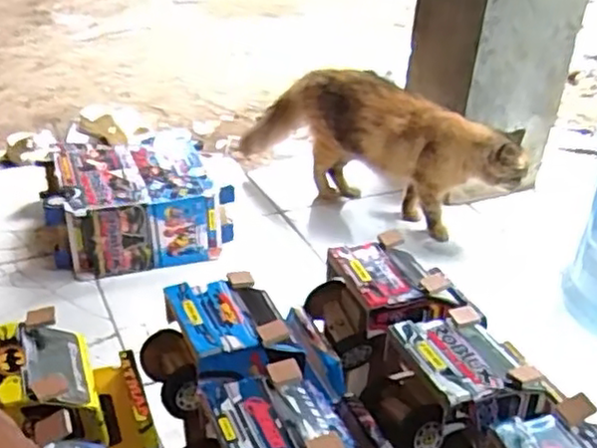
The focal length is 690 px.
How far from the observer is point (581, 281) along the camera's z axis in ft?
3.539

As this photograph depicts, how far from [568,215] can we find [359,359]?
3.727 feet

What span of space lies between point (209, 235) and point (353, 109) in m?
0.358

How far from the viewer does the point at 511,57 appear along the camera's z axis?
4.396ft

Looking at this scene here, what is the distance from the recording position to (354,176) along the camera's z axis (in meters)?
1.514

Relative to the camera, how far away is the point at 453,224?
148.2 cm

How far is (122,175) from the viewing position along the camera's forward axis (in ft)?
4.077

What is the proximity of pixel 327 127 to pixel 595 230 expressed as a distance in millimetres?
561

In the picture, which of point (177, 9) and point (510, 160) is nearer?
point (510, 160)

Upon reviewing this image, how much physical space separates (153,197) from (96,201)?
0.095m

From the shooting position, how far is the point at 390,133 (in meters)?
1.298

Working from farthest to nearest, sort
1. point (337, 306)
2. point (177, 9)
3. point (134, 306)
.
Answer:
point (177, 9)
point (134, 306)
point (337, 306)

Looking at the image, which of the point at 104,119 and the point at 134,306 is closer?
the point at 134,306

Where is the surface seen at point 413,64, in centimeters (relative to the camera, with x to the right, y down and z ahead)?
(23.2, -32.0, 144.2)

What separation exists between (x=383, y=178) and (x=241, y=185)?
0.999 ft

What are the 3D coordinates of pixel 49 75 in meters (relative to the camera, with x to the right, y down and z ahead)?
(-0.763, -0.450, 2.179)

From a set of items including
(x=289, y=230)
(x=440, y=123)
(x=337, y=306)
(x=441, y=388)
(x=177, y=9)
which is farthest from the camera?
(x=177, y=9)

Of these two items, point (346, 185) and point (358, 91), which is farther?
point (346, 185)

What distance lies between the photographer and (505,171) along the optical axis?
1.238 metres

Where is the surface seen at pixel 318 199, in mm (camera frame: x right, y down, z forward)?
(43, -50, 1500)

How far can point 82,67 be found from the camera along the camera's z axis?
226.9cm

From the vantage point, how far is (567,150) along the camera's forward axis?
188.0 centimetres

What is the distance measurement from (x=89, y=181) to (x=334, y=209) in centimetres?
51.9
